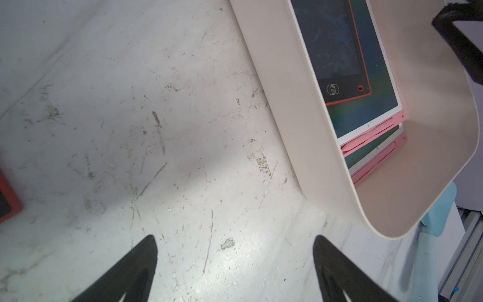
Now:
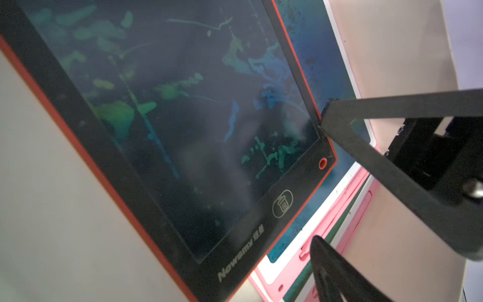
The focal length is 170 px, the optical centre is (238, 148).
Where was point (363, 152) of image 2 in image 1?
moved
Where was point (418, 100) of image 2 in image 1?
moved
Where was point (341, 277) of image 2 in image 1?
on the gripper
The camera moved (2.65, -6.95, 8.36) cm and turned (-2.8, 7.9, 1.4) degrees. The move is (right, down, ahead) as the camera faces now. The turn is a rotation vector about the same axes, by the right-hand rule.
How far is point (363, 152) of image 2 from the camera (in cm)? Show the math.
Same point in image 1: it moved, so can't triangulate
Depth by eye: about 9.1 cm
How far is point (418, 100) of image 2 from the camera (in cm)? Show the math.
Same point in image 1: it moved, so can't triangulate
Depth by eye: about 8.3 cm
